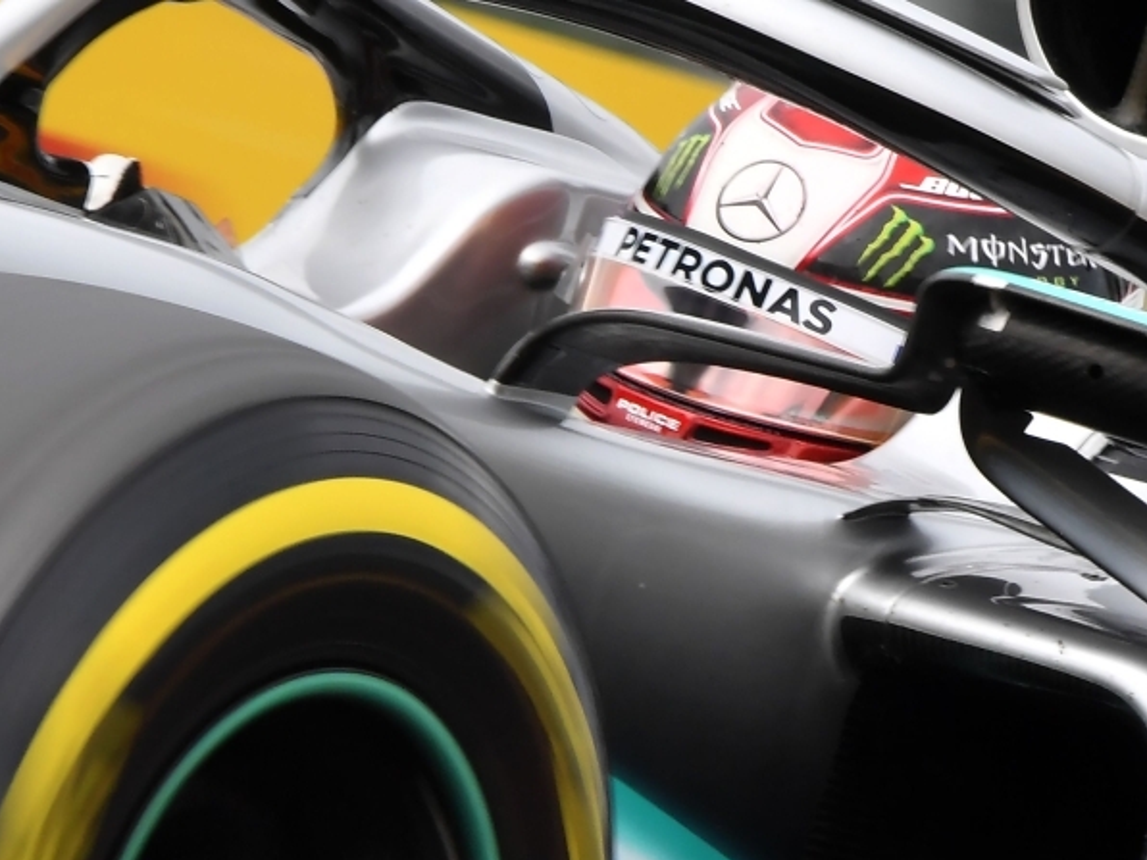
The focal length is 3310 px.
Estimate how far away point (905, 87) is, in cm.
159.8
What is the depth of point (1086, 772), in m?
1.81
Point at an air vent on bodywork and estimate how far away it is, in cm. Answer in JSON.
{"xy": [970, 820], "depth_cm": 182.4}
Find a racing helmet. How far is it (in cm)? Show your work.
Position in the image: (795, 270)
Edges: (580, 308), (1019, 216)
Size in pixels = sqrt((1019 - 580)^2 + (308 - 216)^2) = 449 px
Real size: about 31.0 cm
Distance = focal length * real size / size in pixels = 3310 * 31.0 / 449 = 228.5 cm
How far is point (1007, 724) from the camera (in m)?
1.81
